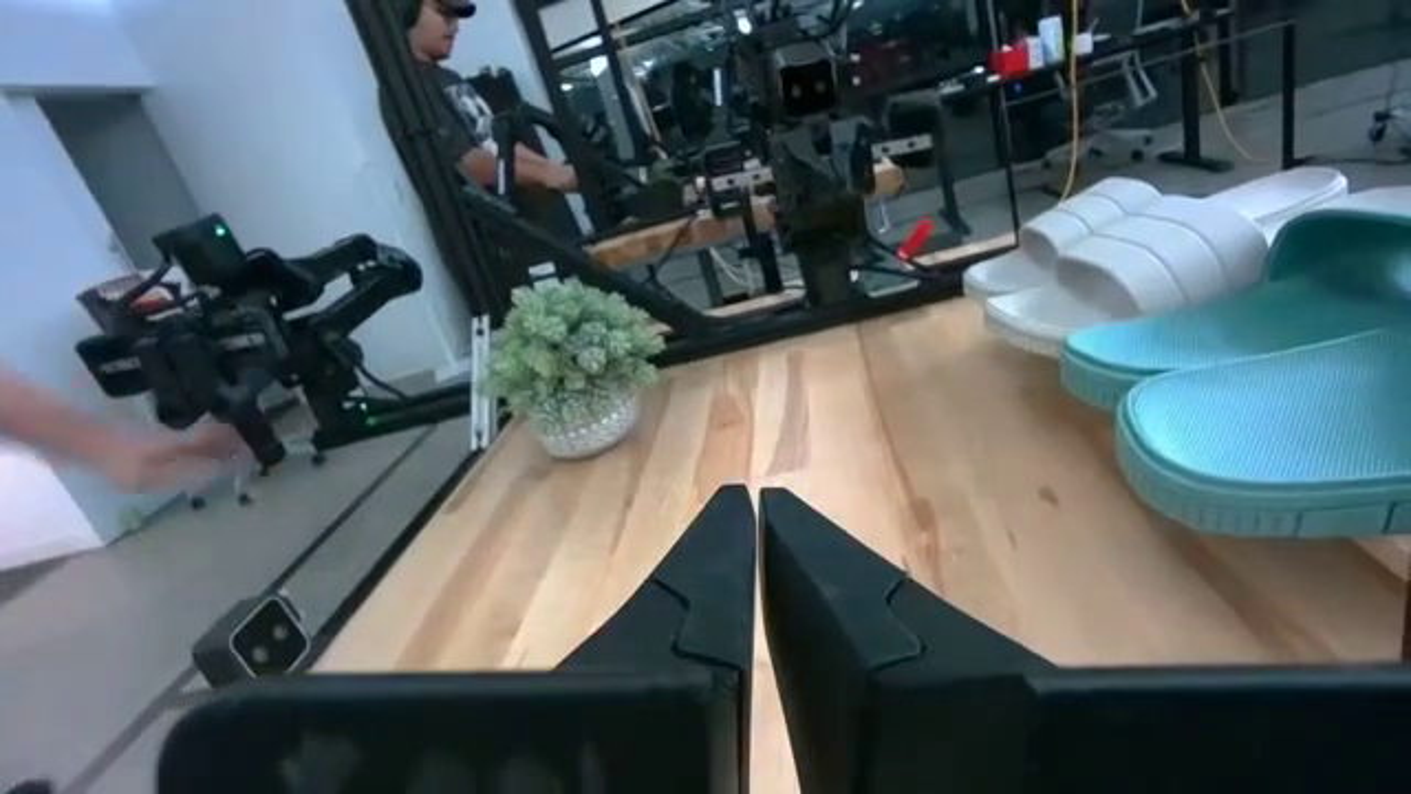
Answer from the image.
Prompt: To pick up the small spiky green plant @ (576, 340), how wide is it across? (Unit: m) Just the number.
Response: 0.128

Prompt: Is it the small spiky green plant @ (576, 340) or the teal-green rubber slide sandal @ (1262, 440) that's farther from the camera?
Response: small spiky green plant

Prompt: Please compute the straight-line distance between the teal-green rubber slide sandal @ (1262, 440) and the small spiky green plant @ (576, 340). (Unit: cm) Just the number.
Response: 43.1

